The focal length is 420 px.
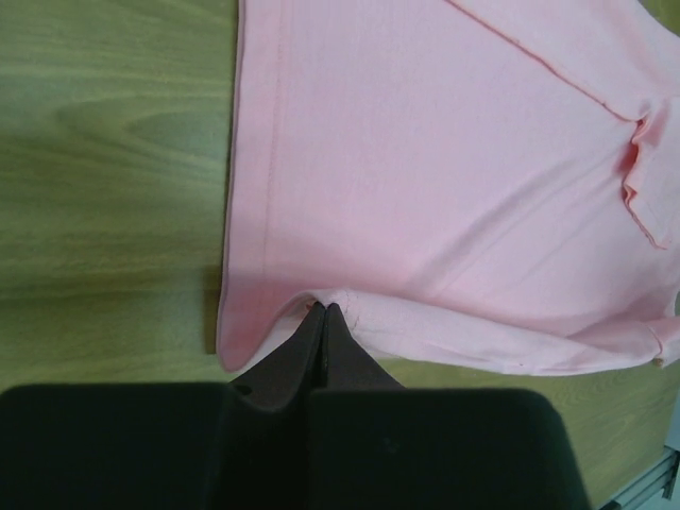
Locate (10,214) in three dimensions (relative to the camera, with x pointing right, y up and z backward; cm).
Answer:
(-11.5, 1.6, -14.2)

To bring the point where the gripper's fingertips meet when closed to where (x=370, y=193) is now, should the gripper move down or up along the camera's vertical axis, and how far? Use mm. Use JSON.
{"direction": "up", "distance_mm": 53}

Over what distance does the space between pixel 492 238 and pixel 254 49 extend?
0.202 meters

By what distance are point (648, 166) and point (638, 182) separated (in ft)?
0.061

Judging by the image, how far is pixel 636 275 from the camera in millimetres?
470

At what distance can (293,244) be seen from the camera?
208 mm

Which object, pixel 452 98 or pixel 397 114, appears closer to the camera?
pixel 397 114

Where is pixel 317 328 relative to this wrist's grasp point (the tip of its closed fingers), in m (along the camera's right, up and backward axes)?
(-0.001, -0.002, 0.035)

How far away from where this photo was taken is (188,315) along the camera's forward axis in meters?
0.185

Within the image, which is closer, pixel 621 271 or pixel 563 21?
pixel 563 21

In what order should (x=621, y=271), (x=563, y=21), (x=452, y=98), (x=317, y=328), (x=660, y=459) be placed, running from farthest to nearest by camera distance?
(x=660, y=459)
(x=621, y=271)
(x=563, y=21)
(x=452, y=98)
(x=317, y=328)

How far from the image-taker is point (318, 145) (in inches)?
8.01

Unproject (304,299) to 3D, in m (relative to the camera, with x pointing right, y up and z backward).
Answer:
(-0.018, -0.017, -0.189)

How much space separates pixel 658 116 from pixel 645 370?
1.137 feet

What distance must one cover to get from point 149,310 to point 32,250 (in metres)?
0.047

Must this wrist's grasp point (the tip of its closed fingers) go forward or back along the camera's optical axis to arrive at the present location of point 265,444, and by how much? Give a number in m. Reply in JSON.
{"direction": "back", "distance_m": 0.100}

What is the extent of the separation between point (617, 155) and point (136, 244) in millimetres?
409

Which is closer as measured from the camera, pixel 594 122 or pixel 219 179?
pixel 219 179

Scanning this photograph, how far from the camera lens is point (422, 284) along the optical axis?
0.872 feet

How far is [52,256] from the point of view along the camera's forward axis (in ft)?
0.497

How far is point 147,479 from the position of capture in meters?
0.030

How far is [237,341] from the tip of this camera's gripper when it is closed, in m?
0.072

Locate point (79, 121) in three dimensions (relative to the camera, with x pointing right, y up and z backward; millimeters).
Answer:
(-95, 50, -148)

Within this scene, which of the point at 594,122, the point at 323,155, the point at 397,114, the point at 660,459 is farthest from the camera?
the point at 660,459

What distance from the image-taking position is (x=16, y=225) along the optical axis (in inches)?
5.65

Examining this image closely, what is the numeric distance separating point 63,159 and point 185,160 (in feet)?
0.140

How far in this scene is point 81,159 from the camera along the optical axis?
5.92 inches
